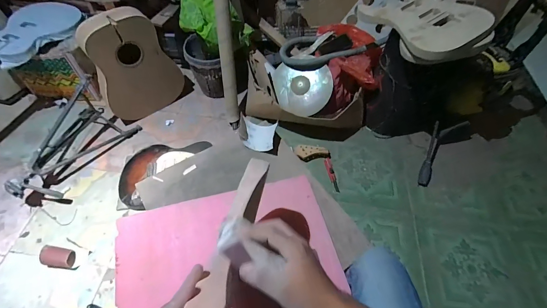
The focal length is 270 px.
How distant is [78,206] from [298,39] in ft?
4.179

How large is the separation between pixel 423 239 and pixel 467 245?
7.46 inches

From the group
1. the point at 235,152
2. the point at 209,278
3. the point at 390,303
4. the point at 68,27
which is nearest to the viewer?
the point at 209,278

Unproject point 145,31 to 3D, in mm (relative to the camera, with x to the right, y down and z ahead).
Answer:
(-539, -513, 1139)

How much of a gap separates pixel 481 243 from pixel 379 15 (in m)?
1.011

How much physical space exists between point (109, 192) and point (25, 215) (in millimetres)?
314

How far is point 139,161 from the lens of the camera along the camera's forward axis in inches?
47.90

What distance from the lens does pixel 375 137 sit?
1.376 meters

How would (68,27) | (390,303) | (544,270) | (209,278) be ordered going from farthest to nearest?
(68,27), (544,270), (390,303), (209,278)

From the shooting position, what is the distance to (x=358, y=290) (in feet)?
1.869

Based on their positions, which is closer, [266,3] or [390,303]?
[390,303]

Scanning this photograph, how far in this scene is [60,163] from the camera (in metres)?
1.223

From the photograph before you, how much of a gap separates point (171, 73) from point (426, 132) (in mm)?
1288

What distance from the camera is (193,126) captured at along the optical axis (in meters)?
1.413

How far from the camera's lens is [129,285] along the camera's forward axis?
64.1 centimetres

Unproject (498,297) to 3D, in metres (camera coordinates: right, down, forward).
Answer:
(0.833, 0.533, 1.004)

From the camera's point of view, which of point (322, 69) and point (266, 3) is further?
point (266, 3)

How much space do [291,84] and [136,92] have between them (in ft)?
2.431

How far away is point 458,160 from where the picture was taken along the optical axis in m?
1.268

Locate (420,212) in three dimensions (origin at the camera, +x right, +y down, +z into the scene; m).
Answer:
(0.643, 0.257, 1.187)

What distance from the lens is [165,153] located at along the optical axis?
4.131 ft

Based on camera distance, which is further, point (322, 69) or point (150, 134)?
point (150, 134)

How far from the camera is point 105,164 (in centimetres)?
124.9
